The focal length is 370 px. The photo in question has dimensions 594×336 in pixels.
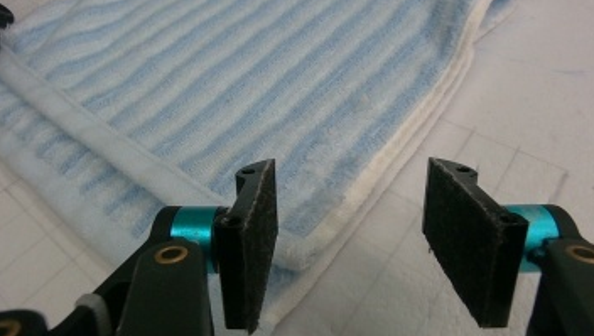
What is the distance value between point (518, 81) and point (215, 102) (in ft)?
0.493

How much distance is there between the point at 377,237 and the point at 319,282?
27 mm

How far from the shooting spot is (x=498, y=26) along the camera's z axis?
0.204m

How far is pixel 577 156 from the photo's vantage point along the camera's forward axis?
0.475ft

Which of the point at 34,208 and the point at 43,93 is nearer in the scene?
the point at 34,208

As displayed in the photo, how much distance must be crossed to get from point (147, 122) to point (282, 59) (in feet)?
0.253

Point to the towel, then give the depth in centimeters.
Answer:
[235,81], 19.4 centimeters

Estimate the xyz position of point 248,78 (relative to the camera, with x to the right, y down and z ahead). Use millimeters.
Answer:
(-25, -47, 194)

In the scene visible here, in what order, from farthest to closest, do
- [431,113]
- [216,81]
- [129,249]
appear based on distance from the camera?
1. [216,81]
2. [431,113]
3. [129,249]

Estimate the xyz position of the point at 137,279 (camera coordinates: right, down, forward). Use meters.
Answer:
(-0.027, 0.019, 0.062)

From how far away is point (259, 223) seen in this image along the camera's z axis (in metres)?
0.084

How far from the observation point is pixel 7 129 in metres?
0.194

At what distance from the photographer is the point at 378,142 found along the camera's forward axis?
0.529 ft

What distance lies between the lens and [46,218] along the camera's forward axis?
156mm

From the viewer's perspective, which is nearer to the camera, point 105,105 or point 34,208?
point 34,208

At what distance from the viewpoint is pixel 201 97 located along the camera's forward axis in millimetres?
190

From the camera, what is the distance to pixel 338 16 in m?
0.226

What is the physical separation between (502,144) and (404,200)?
0.053 m
